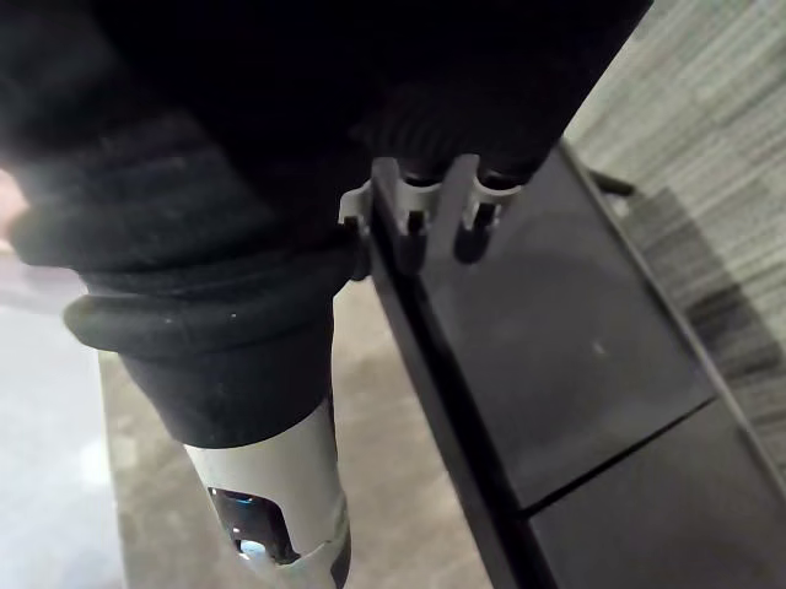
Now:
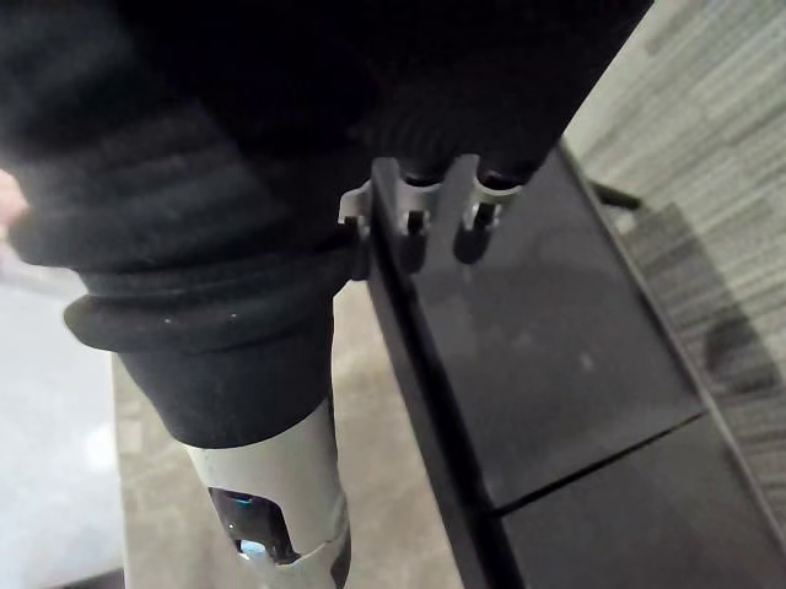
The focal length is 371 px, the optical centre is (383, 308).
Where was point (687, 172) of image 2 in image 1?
[679, 156]
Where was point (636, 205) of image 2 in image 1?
[630, 191]
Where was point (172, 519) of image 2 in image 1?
[176, 543]
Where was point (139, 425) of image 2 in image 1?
[133, 441]
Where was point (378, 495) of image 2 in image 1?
[398, 501]
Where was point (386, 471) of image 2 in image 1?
[404, 475]
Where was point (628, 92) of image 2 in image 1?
[616, 79]
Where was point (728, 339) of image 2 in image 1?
[730, 320]
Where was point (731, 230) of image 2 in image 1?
[727, 211]
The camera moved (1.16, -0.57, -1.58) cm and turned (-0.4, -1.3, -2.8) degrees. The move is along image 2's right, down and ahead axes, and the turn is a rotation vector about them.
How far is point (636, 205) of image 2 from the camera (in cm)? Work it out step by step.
Match in image 1: (630, 191)
Lens distortion: small
With the camera's turn undone = (630, 191) rotated by (0.4, 1.3, 2.8) degrees = (649, 199)
Parallax in x = 649 - 636 = 13 px
Pixels from centre = 649 - 383 = 266 px
Depth = (focal length * move right - pixels from centre * move ahead) / parallax = (371 * 1.16 - 266 * (-1.58)) / 13 = (430.36 - (-420.28)) / 13 = 850.64 / 13 = 65.4 cm
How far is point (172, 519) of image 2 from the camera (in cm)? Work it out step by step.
Match in image 1: (176, 543)
Lens distortion: small
With the camera's turn undone = (176, 543) rotated by (0.4, 1.3, 2.8) degrees = (177, 526)
Parallax in y = 526 - 519 = 7 px, too small to triangulate
Depth ≈ 19.2 cm
